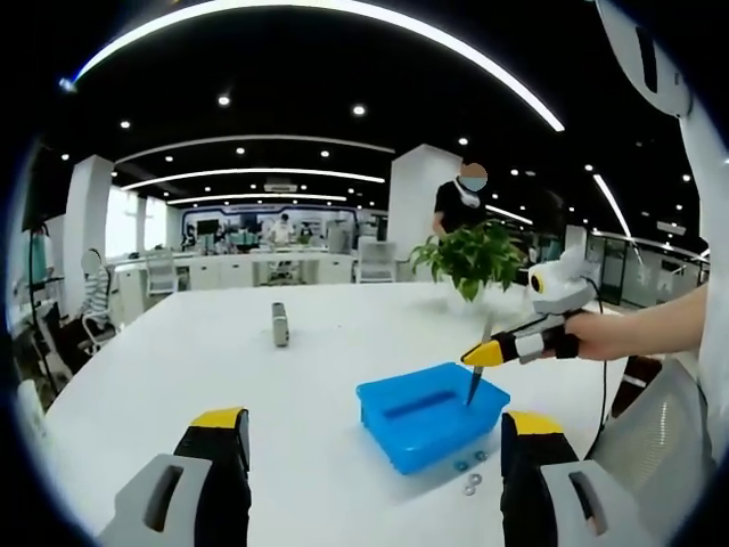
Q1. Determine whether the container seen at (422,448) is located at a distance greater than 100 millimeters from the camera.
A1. yes

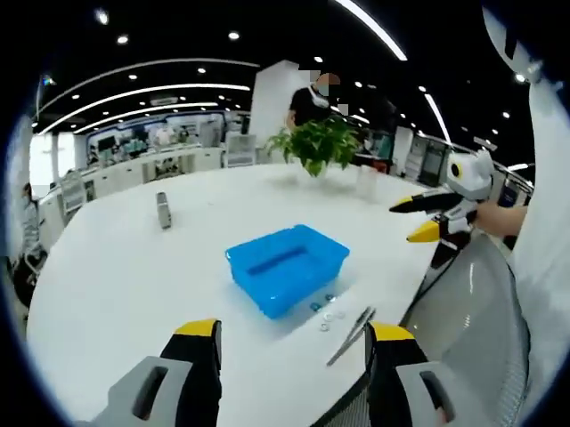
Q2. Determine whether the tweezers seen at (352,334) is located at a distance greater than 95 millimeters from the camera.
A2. yes

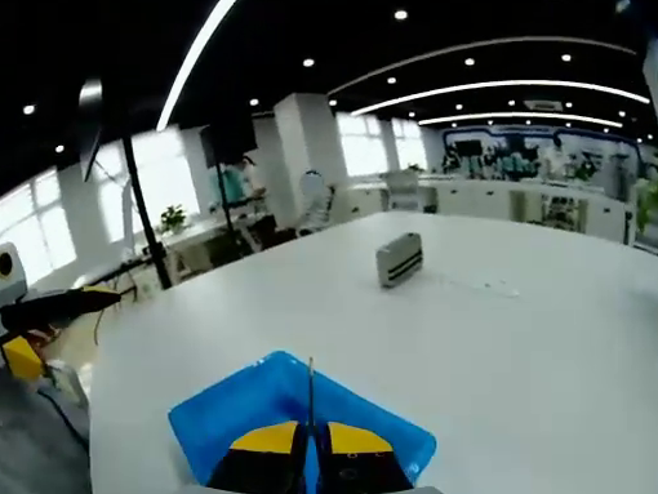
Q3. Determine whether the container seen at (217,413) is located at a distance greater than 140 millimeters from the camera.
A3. yes

